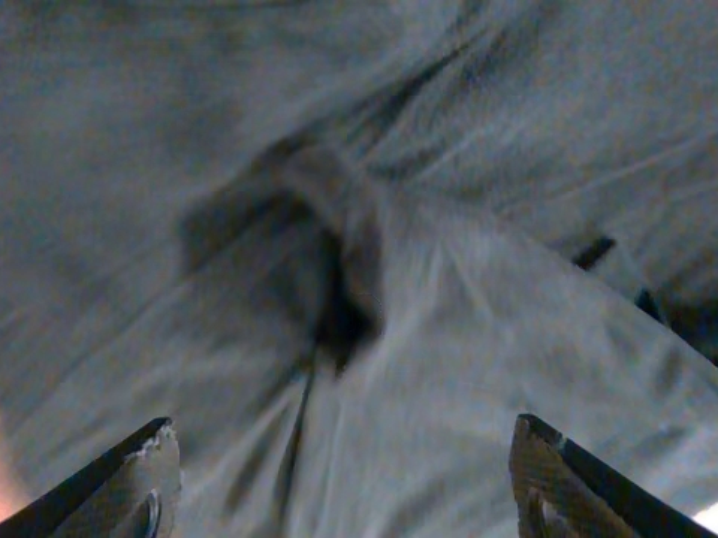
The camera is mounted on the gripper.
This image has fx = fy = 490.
Q: What depth would a depth sensor at the camera report for the spot at (646,203)?
A: 8 inches.
Q: What depth would a depth sensor at the camera report for the spot at (527,51)?
A: 6 inches.
Q: What depth would a depth sensor at the camera report for the spot at (329,236)?
A: 7 inches.
Q: What depth would a depth sensor at the camera report for the spot at (91,30)?
A: 5 inches.
